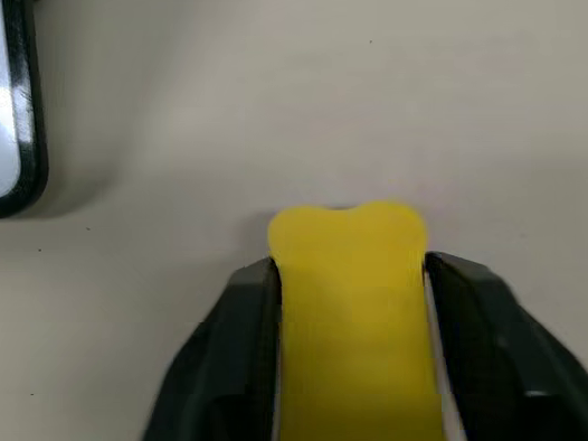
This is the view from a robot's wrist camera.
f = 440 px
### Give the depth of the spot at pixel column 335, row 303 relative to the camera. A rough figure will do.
About 9 cm.

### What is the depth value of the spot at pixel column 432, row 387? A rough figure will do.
About 8 cm.

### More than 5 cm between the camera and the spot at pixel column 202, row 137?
Yes.

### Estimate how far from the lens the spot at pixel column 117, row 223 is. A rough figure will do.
About 11 cm.

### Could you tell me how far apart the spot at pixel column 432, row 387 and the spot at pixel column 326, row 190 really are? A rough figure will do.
About 5 cm.

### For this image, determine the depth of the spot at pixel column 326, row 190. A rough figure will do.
About 12 cm.

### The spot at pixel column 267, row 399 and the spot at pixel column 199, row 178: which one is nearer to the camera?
The spot at pixel column 267, row 399.

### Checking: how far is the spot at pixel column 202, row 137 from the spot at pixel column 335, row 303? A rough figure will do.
About 6 cm.

